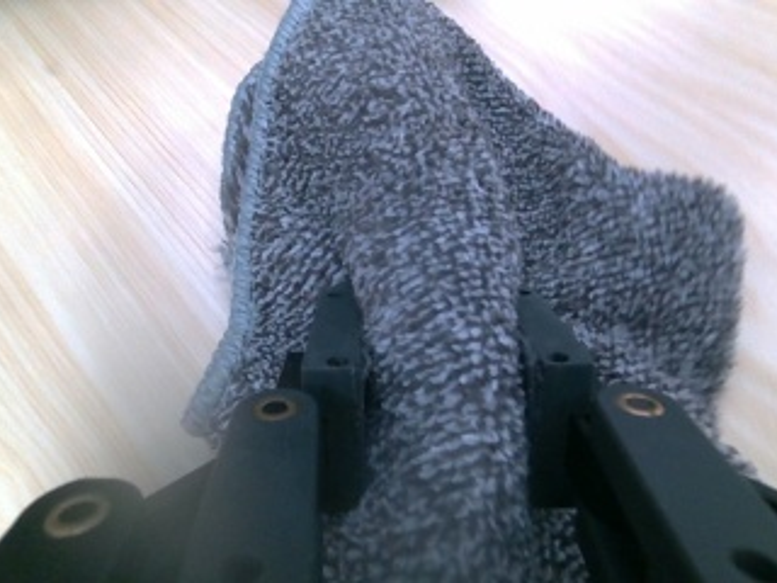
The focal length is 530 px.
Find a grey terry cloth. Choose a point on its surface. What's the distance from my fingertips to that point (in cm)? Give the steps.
Where the fingertips would meet: at (419, 321), depth: about 11.2 cm
Grey terry cloth: at (409, 185), depth: about 9.3 cm
Ahead = object depth - fingertip depth = 9.3 - 11.2 = -1.9 cm
Right of the fingertips: about -0.3 cm
Down from the fingertips: about -2.5 cm
Total distance = sqrt(ahead^2 + right^2 + down^2) = sqrt((-1.9)^2 + (-0.3)^2 + (-2.5)^2) = 3.2 cm
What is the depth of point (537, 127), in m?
0.144
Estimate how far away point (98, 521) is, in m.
0.055
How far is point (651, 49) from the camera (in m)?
0.172
